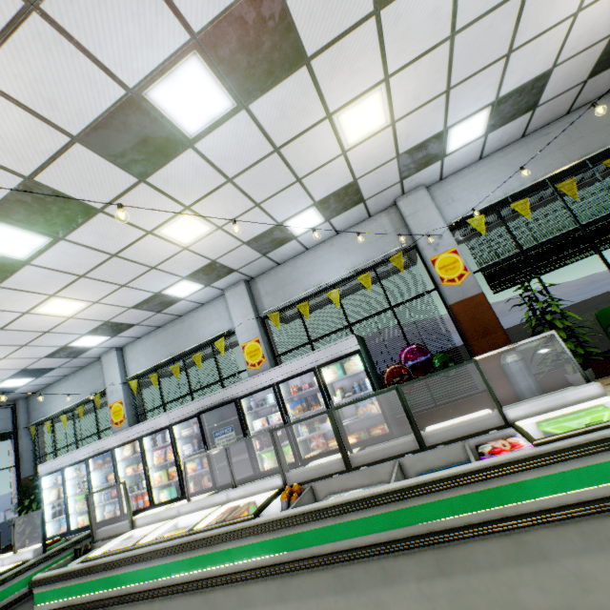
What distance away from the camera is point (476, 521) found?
5.41ft

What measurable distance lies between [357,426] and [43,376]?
10474 millimetres

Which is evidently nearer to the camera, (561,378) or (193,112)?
(193,112)

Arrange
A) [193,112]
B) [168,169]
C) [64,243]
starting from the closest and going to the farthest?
[193,112] < [168,169] < [64,243]

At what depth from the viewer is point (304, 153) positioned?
4910 mm

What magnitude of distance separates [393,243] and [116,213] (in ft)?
18.6

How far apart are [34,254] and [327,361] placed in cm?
541

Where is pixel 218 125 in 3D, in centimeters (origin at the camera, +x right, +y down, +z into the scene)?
(-112, -232, 395)

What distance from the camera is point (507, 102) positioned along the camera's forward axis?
5.42 meters

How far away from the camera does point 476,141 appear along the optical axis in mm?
6188

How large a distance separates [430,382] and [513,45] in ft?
19.5

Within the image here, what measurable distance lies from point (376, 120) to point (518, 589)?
542 centimetres

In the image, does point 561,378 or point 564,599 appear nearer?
point 564,599

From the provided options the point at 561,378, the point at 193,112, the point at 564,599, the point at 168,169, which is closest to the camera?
the point at 564,599

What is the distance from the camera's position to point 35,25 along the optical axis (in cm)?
255

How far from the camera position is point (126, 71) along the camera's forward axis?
10.0 ft

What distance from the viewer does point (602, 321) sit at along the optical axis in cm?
550

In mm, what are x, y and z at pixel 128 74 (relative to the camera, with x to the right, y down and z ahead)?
(-1795, -2336, 3096)

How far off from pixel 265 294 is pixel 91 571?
645cm

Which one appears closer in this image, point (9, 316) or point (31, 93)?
point (31, 93)

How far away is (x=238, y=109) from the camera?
383cm

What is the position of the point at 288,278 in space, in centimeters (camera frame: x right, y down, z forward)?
(-45, -71, 823)

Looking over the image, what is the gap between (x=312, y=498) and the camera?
2.43 m
